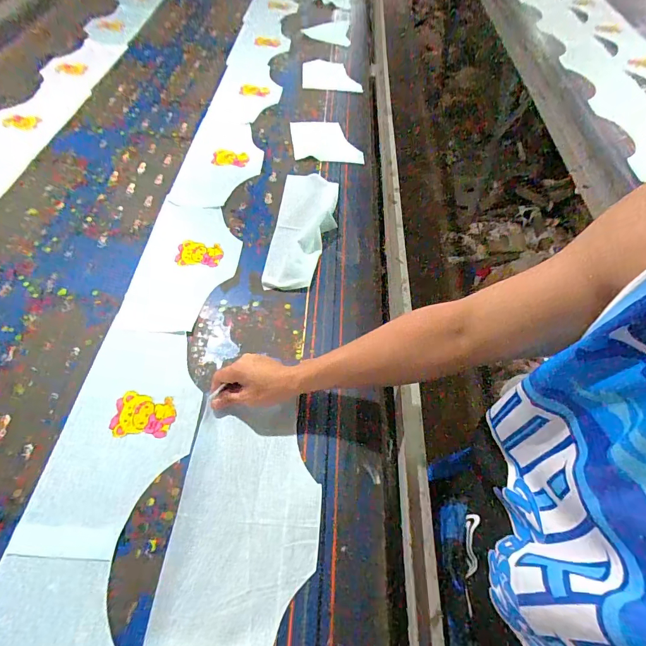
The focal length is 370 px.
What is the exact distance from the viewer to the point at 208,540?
1.499 feet

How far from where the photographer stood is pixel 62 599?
423 mm

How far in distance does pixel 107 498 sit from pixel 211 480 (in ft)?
0.429

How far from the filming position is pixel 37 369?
0.572 meters

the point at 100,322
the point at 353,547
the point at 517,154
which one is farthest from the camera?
the point at 517,154

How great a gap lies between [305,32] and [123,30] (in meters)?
0.550

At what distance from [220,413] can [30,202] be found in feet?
2.012

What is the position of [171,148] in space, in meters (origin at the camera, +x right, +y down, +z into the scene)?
(-0.356, -0.410, 0.879)

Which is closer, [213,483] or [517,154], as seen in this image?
[213,483]

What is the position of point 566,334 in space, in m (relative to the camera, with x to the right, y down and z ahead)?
(0.226, 0.010, 0.348)

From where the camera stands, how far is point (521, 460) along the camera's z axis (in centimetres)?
35.1

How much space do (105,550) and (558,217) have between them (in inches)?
91.54

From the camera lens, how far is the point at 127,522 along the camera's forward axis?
46.6cm

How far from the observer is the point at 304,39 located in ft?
3.791

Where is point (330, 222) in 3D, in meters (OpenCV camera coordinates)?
(0.016, -0.205, 0.761)

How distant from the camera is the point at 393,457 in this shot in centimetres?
52.8

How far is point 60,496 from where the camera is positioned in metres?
0.477

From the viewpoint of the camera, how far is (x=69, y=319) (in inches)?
24.63

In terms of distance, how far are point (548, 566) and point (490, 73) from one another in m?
2.457

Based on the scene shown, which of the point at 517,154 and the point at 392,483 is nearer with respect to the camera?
the point at 392,483

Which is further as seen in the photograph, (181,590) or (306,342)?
(306,342)

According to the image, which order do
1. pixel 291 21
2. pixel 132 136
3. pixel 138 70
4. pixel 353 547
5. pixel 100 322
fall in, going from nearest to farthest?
pixel 353 547
pixel 100 322
pixel 132 136
pixel 138 70
pixel 291 21

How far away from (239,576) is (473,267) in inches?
72.88
